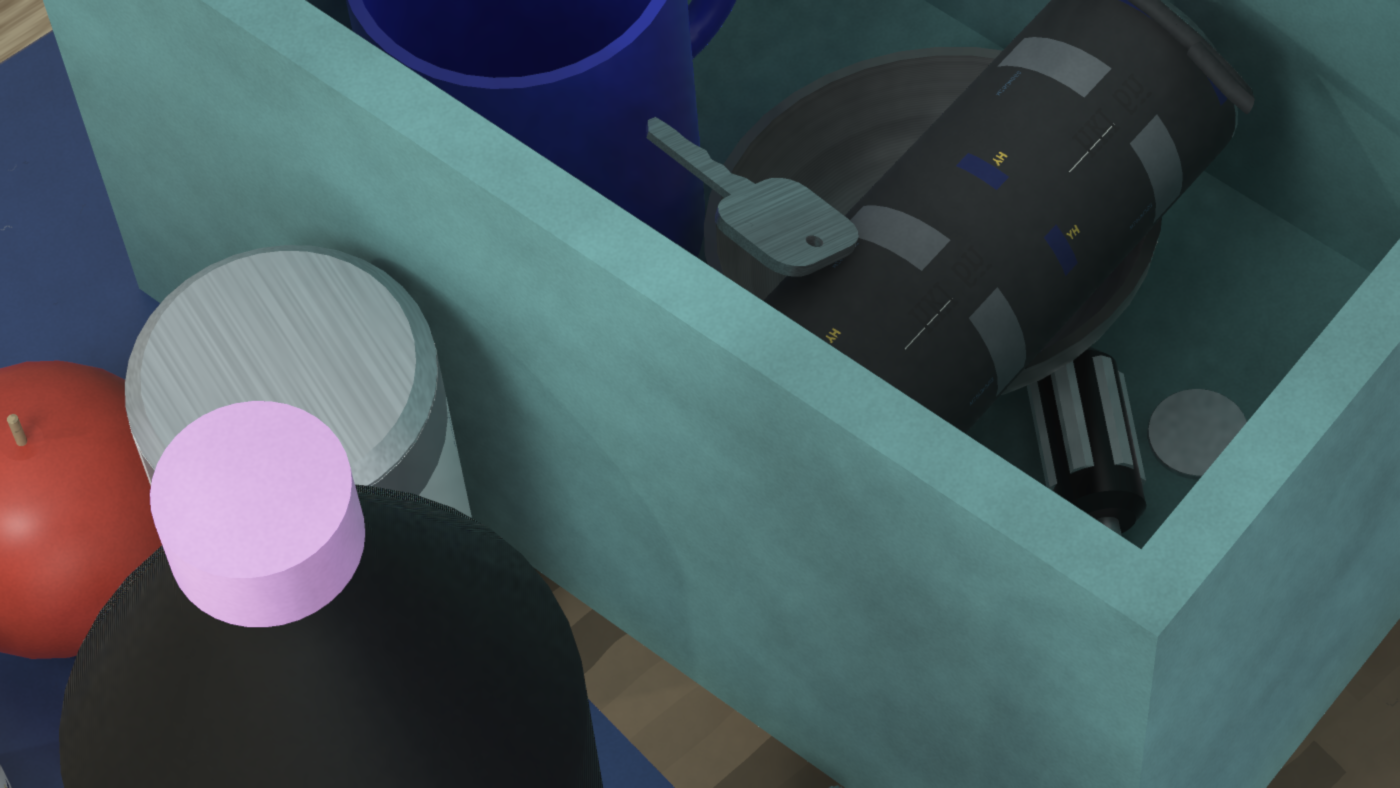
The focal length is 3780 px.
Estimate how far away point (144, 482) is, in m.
0.858
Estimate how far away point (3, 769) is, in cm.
88.3
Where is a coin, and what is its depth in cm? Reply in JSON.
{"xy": [1193, 430], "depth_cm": 90.7}
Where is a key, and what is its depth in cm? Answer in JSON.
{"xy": [765, 211], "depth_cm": 82.8}
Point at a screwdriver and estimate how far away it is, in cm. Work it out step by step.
Position in the image: (1090, 439)
Edges: (1040, 455), (1136, 435)
Size in the image = √((1136 - 1040)² + (455 - 435)²) = 98 px
Actual size ≈ 2.3 cm
Depth = focal length · actual size / size in the image = 3780 · 2.3 / 98 = 88.7 cm
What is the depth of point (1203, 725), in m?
0.772
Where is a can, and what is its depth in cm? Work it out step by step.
Position in the image: (1016, 205)
Edges: (926, 130), (1097, 286)
Size in the image = √((1097 - 926)² + (286 - 130)²) = 231 px
Actual size ≈ 5.2 cm
Depth = focal length · actual size / size in the image = 3780 · 5.2 / 231 = 85.1 cm
